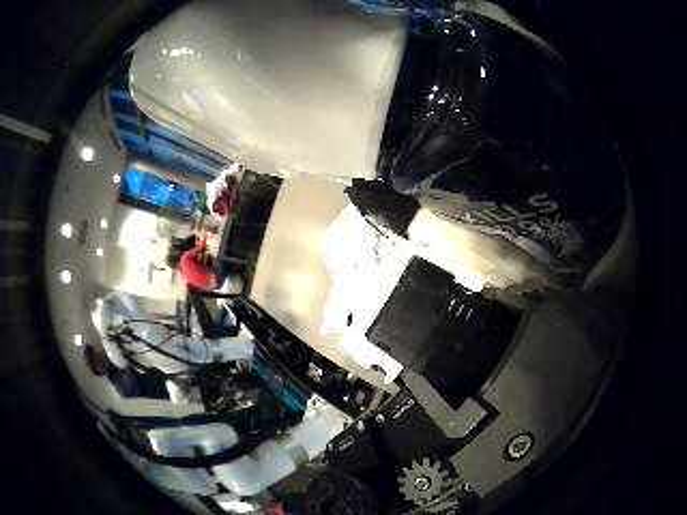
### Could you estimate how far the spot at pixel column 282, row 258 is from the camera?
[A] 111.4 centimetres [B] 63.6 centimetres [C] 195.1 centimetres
B

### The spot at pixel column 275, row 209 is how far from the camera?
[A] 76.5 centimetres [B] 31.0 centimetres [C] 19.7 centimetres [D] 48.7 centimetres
A

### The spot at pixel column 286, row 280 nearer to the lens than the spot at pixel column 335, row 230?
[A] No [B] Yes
A

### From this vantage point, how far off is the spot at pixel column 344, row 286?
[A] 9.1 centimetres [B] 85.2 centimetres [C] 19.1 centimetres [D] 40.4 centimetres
D

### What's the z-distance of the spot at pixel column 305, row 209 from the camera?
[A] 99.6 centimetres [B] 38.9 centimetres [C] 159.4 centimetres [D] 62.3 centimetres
D

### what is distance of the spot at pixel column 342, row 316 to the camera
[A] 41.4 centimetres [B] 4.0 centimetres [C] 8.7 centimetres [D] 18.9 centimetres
A

